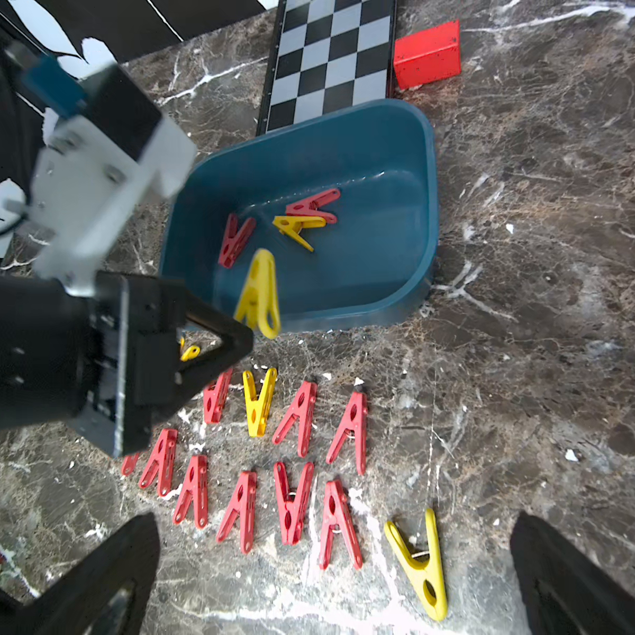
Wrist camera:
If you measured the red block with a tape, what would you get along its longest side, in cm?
roughly 5.8 centimeters
